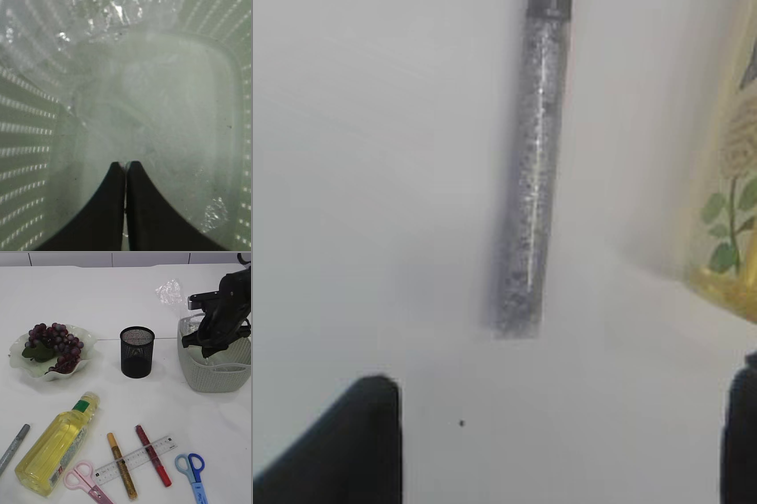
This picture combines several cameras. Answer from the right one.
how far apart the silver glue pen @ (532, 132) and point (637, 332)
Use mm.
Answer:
Roughly 75mm
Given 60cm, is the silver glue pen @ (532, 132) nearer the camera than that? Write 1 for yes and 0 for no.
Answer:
1
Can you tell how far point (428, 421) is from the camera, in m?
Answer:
Roughly 0.275m
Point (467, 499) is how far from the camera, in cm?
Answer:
Roughly 28.1cm
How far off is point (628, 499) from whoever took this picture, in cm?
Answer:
Roughly 29.0cm
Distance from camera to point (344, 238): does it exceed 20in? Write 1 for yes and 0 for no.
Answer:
0
